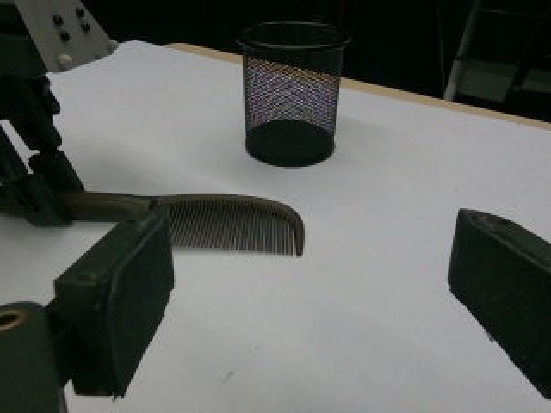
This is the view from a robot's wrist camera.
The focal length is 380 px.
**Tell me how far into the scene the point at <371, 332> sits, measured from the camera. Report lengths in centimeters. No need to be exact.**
approx. 19 cm

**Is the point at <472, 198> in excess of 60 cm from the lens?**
no

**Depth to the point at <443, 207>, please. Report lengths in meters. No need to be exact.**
approx. 0.27 m

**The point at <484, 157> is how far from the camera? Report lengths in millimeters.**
approx. 333 mm

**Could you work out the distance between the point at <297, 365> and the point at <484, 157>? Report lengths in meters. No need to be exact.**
approx. 0.27 m

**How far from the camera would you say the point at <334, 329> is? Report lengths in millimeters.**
approx. 191 mm

